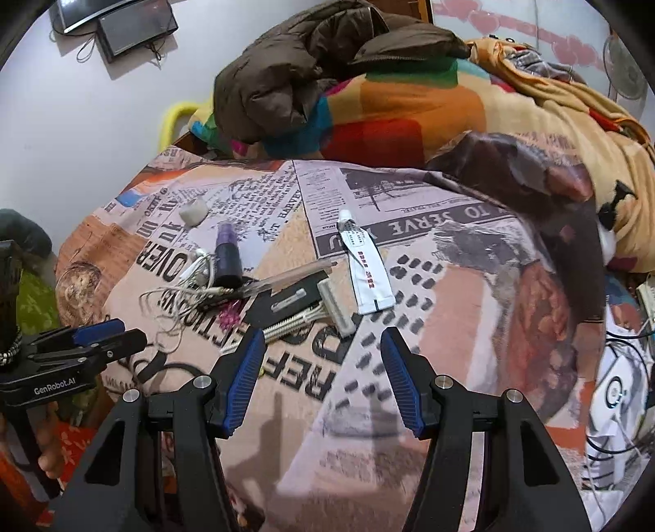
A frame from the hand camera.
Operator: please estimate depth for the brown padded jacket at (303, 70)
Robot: The camera is 28.1 centimetres from the brown padded jacket at (303, 70).
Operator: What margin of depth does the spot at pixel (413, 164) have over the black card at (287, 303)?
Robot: My estimate is 11.4 centimetres.
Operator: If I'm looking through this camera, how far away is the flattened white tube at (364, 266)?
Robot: Roughly 20.4 centimetres.
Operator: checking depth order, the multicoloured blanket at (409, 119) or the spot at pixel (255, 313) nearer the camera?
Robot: The spot at pixel (255, 313), I think.
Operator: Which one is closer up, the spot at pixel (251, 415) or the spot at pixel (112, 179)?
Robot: Should be the spot at pixel (251, 415).
